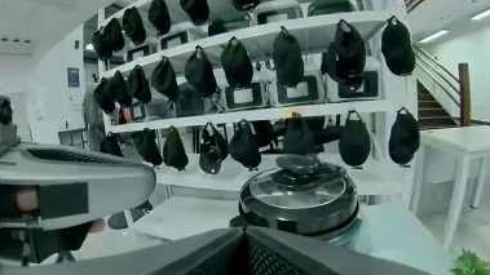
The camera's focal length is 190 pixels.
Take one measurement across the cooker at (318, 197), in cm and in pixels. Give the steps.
Physical size ≈ 23.4 cm
Endpoints: (245, 184), (359, 205)
Size in pixels = √((359 - 245)² + (205 - 184)²) = 116 px
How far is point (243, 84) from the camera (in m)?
0.969
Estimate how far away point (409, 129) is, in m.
0.697
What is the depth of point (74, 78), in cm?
340.7
